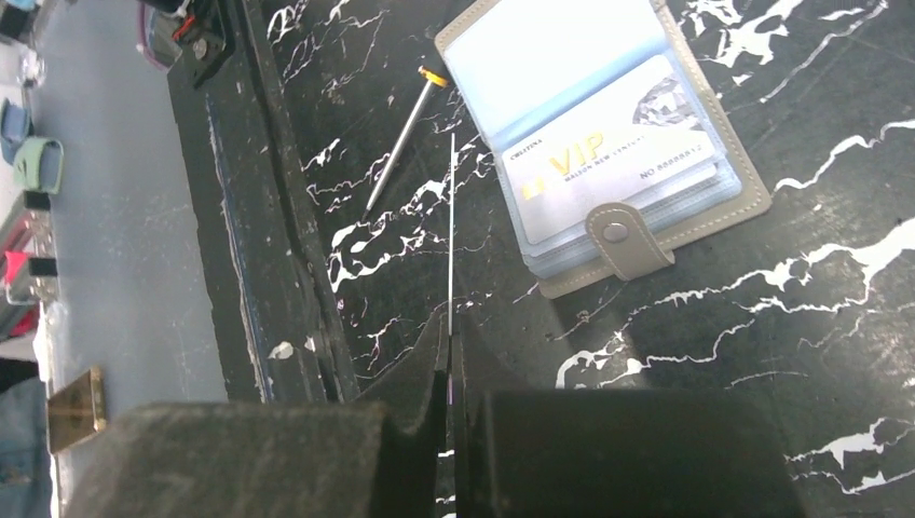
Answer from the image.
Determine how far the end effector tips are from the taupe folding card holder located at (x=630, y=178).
10.5 centimetres
